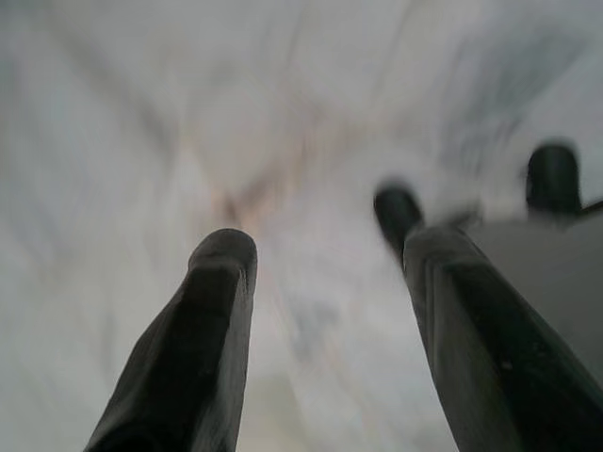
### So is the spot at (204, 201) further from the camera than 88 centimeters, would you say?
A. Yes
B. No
B. No

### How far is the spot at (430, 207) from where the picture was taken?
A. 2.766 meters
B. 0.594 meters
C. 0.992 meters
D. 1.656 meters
B. 0.594 meters

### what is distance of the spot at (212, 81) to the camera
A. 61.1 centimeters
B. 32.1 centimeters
A. 61.1 centimeters

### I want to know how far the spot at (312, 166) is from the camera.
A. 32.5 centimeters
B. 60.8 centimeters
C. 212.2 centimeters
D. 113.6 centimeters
B. 60.8 centimeters

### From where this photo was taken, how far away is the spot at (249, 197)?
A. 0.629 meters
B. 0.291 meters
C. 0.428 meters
A. 0.629 meters

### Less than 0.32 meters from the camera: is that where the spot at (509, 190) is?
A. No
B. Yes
A. No

